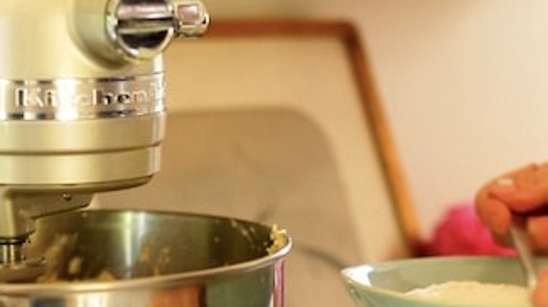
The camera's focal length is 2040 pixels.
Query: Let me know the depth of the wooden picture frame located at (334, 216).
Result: 1.38 metres
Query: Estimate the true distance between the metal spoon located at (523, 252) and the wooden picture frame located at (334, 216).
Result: 0.22 metres
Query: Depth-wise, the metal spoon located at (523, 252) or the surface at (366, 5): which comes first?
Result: the metal spoon located at (523, 252)
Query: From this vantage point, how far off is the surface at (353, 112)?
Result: 1.41 metres
